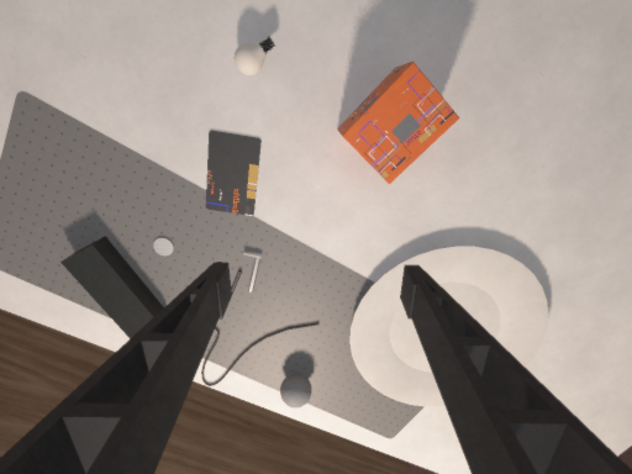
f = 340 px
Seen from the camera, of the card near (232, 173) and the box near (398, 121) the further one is the card.
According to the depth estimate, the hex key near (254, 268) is 0.402 m from the camera.
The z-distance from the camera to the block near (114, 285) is 0.387 m.
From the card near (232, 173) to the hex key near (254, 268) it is 0.114 m.
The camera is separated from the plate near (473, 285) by 0.416 m.
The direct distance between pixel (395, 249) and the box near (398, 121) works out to 0.164 m.
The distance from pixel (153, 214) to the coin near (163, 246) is 0.039 m.
